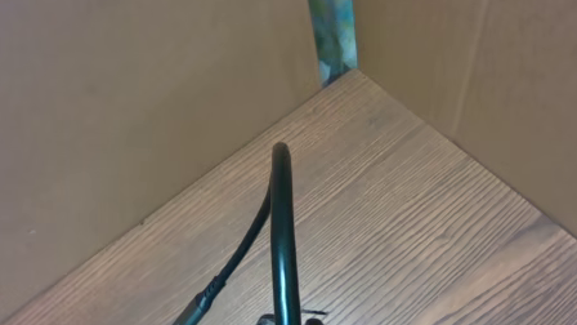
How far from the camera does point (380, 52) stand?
63.8 centimetres

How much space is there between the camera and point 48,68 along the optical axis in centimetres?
43.2

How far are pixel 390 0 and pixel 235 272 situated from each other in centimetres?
41.8

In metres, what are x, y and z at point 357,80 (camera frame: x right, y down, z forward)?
(0.118, -0.139, 0.718)

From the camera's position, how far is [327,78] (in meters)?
0.713

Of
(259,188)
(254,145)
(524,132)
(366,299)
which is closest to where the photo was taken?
(524,132)

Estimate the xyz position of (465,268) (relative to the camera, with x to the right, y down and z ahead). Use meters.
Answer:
(0.226, 0.135, 0.517)

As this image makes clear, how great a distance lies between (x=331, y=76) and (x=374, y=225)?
279mm

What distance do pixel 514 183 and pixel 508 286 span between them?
0.457ft

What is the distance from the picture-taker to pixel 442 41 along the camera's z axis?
0.505 m

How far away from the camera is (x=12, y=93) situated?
0.426 meters

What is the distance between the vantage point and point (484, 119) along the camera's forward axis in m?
0.522

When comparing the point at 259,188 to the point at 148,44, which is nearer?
the point at 148,44

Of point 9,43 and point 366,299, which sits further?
point 366,299

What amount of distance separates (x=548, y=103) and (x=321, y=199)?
311 mm

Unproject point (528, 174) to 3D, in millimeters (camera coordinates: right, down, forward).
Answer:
(304, 15, 516)

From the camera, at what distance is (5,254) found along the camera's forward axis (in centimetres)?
54.4

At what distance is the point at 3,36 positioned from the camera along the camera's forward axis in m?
0.390

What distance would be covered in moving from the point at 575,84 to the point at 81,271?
674 mm

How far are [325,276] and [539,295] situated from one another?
261 mm

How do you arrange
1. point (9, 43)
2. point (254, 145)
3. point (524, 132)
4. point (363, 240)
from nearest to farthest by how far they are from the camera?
point (9, 43)
point (524, 132)
point (363, 240)
point (254, 145)

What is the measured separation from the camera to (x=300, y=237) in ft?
1.923

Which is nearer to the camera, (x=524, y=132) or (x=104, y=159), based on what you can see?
(x=524, y=132)
